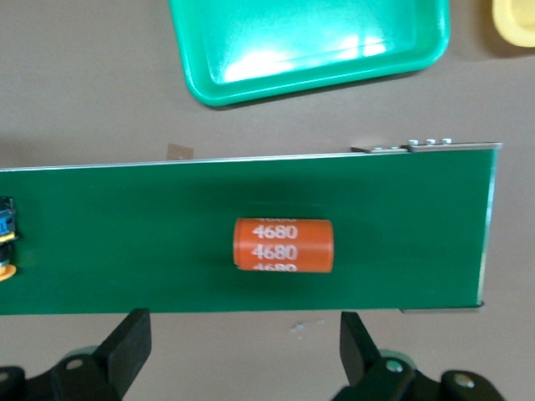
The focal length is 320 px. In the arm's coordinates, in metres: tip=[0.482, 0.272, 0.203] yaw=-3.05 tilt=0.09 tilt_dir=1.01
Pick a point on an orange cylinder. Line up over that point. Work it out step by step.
Orange cylinder: pixel (282, 245)
Spot straight below the gripper: (262, 250)
Error right in the image ~ 0.016 m
Error up in the image ~ 0.005 m
Image right, in the arm's axes = (cos(yaw), sin(yaw)) = (cos(-3.05), sin(-3.05)) = (-0.996, -0.091)
Image up, in the arm's axes = (-sin(yaw), cos(yaw)) = (0.091, -0.996)
Move = error right * image right + error up * image up = 0.016 * (-0.996, -0.091) + 0.005 * (0.091, -0.996) = (-0.015, -0.006) m
Goal = tip + move = (0.482, 0.272) + (-0.015, -0.006) = (0.467, 0.266) m
Distance to move = sqrt((-0.015)**2 + (-0.006)**2) = 0.016 m
Lined up before the move (within 0.02 m)? 0.016 < 0.02, so yes
